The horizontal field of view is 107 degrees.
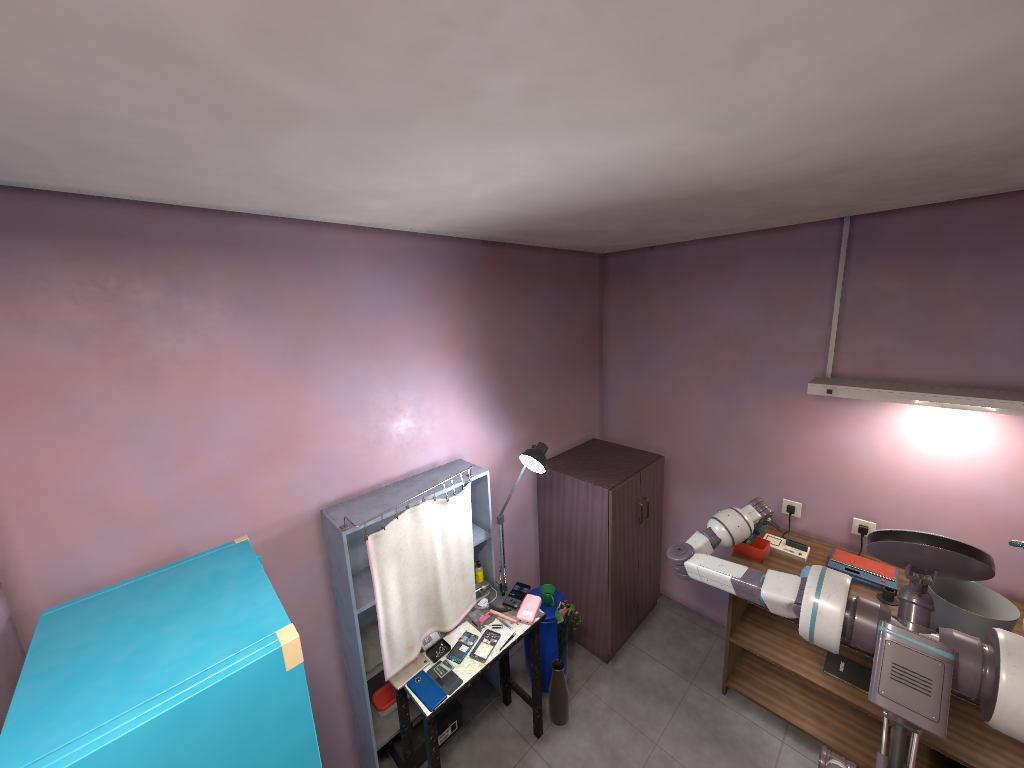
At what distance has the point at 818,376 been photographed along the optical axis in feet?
6.236

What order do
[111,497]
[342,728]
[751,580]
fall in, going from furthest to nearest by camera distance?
1. [342,728]
2. [751,580]
3. [111,497]

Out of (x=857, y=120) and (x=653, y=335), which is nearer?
(x=857, y=120)

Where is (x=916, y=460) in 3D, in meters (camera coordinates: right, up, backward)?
(1.799, -0.340, -1.702)

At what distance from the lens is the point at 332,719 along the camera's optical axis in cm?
163.1

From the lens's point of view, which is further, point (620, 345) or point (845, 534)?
point (620, 345)

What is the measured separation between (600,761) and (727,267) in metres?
2.526

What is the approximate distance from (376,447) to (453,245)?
0.981m

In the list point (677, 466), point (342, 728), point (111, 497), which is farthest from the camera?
point (677, 466)

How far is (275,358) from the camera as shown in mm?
1336

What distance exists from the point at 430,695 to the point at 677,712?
4.568ft

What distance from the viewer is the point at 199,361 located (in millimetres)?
1193

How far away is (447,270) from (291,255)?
0.653 m

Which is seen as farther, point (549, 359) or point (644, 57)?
point (549, 359)

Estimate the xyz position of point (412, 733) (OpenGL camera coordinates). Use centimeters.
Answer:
(-45.4, -159.4, -174.6)

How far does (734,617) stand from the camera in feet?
6.489

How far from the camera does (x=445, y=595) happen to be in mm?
1610

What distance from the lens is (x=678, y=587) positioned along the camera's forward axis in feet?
8.691

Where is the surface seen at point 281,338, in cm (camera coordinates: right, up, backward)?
(-80.8, 16.0, -134.2)

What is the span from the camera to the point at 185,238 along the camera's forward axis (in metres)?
1.139

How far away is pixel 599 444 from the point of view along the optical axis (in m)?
2.671

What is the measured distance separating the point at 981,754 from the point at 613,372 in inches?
87.01

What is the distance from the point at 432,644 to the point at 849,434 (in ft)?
7.046
